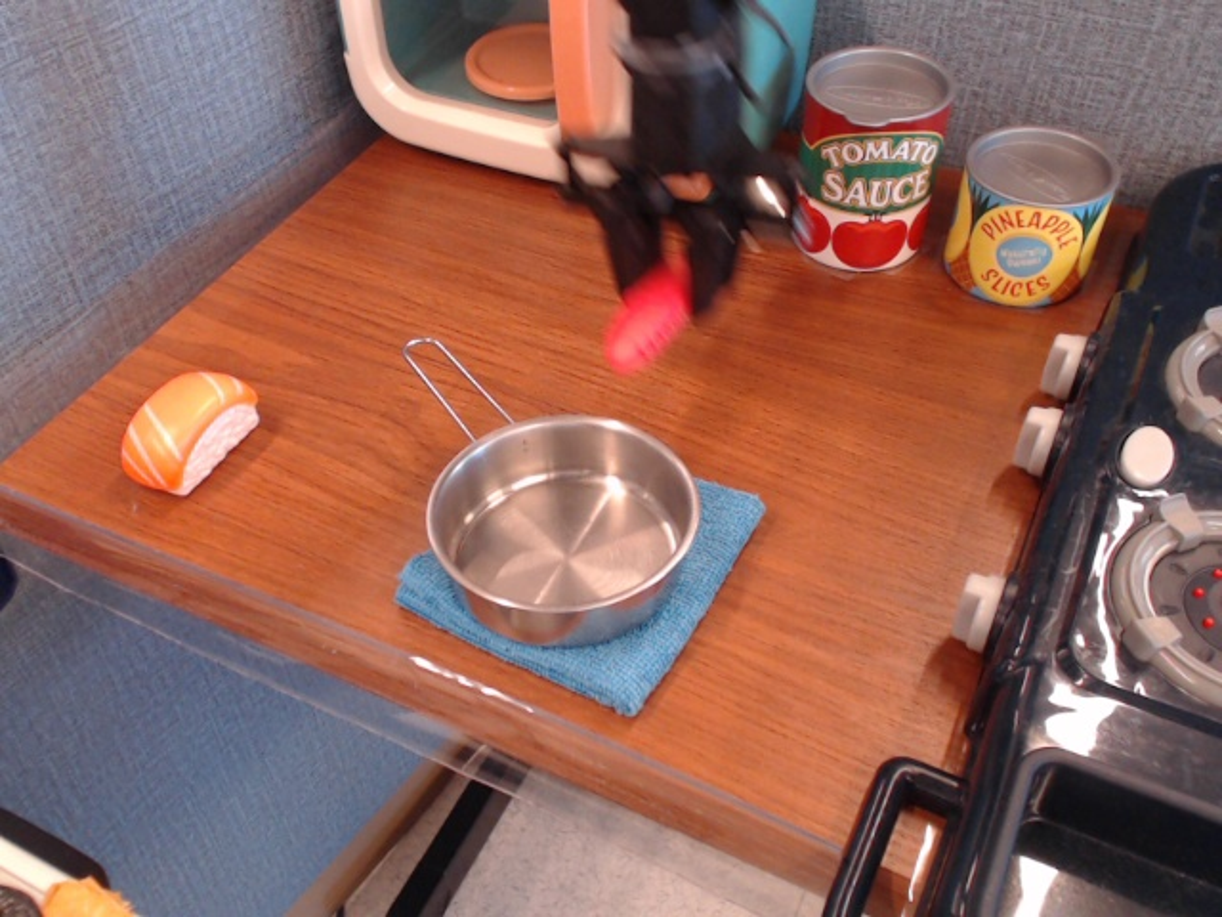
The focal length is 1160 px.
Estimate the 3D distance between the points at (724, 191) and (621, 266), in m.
0.054
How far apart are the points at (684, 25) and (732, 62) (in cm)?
4.1
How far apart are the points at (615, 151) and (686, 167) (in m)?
0.031
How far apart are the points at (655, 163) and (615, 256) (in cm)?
4.7
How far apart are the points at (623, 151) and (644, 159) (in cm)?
1.3
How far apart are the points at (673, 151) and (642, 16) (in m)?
0.050
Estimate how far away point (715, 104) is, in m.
0.417
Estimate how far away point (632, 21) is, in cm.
39.2
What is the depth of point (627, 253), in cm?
45.7
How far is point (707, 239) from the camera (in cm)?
43.6
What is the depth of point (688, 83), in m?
0.399
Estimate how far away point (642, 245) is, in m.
0.462
